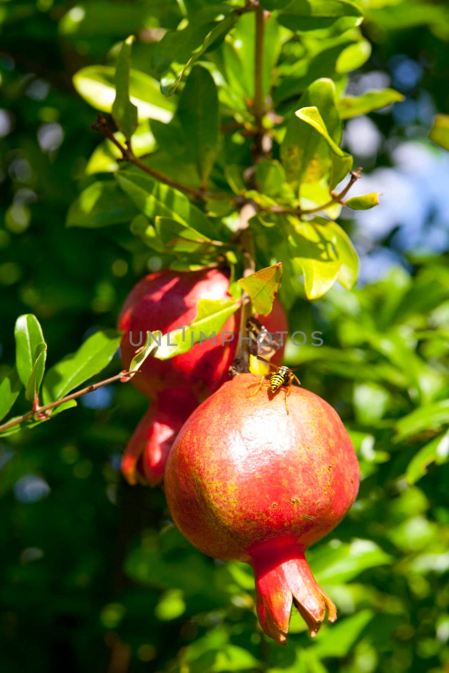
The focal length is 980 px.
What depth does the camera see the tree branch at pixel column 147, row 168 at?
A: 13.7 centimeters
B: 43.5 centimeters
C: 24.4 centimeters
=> B
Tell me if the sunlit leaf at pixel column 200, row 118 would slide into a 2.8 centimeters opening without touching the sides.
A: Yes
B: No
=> A
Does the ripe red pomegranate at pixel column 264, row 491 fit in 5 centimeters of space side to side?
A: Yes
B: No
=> B
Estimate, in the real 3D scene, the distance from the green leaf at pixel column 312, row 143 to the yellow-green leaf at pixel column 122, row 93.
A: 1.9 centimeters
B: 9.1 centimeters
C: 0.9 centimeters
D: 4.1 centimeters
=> B
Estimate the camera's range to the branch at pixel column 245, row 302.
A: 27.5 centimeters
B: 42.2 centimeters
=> B
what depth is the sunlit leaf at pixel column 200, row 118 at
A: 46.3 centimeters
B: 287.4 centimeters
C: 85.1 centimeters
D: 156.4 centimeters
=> A
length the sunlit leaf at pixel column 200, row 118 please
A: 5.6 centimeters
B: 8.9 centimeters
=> A
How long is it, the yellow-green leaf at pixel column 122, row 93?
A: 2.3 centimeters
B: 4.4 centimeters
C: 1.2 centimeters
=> B
